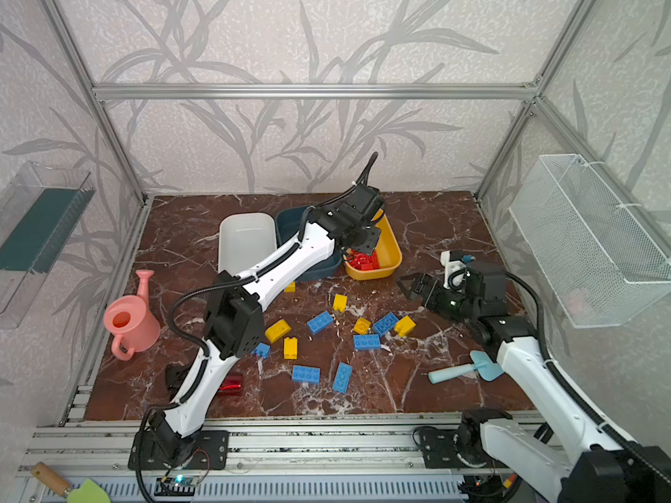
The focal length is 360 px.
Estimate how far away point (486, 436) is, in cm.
63.0
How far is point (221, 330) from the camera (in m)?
0.577
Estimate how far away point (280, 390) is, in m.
0.832
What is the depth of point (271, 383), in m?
0.846
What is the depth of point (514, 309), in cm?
96.7
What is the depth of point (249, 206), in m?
1.205
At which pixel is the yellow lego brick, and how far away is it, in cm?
(290, 346), 86.9 cm
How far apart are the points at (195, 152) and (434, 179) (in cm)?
81.3
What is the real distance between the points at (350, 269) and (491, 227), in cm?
56.9
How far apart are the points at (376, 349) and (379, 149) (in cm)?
61.2
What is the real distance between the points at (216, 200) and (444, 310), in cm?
80.4
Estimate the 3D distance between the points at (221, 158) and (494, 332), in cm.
90.1
